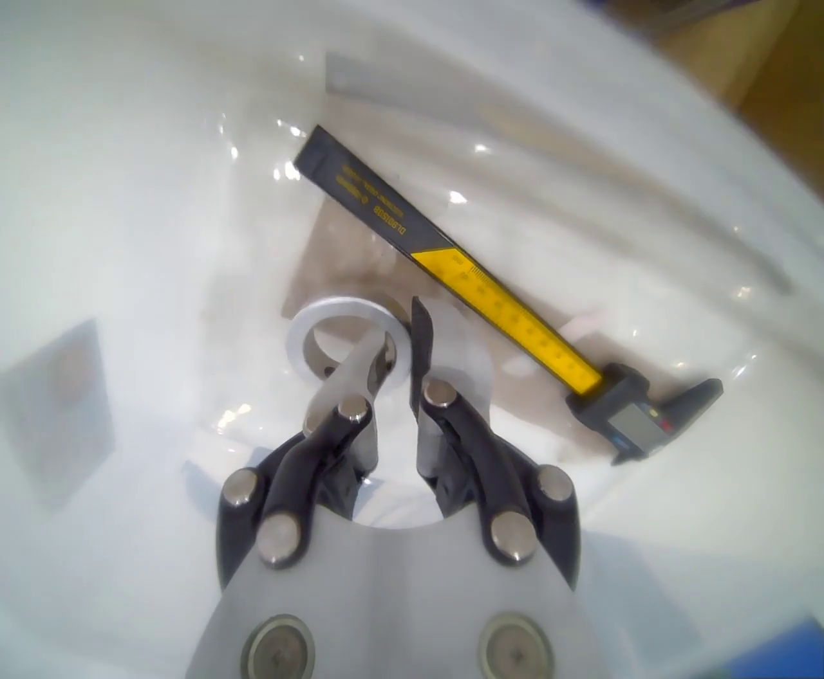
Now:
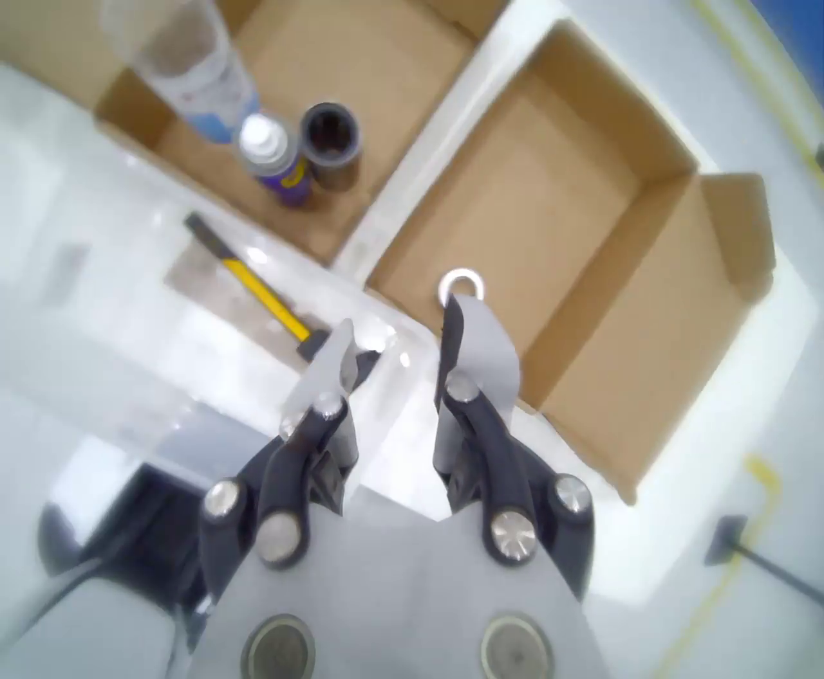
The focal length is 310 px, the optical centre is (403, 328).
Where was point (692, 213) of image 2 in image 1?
out of view
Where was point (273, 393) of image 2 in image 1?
hidden
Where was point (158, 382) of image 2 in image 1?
hidden
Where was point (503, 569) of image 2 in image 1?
on the gripper
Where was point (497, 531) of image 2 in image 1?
on the gripper
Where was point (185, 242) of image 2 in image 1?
[307, 214]
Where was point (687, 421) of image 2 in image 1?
out of view
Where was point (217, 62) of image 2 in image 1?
out of view
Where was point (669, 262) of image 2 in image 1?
out of view
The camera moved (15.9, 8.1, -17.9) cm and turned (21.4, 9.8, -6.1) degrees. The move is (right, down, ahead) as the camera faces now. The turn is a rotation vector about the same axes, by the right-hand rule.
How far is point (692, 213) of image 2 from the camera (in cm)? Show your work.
In image 1: out of view, so can't triangulate
Estimated depth ≈ 31.7 cm
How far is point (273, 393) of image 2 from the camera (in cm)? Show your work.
In image 1: hidden, so can't triangulate
Estimated depth ≈ 33.0 cm
